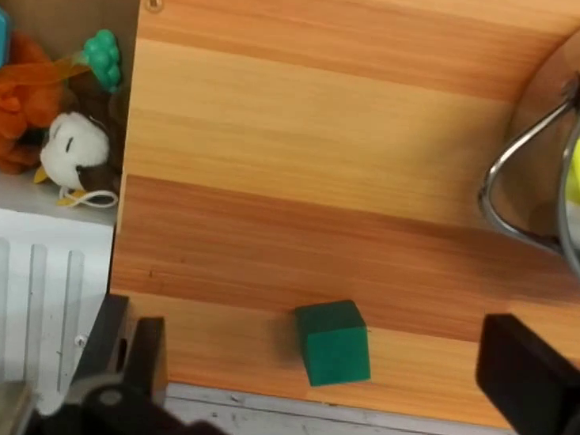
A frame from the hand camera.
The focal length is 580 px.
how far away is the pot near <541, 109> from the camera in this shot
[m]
0.232 metres
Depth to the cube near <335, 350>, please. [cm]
28.2 centimetres
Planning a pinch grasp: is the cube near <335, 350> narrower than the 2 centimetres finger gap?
no
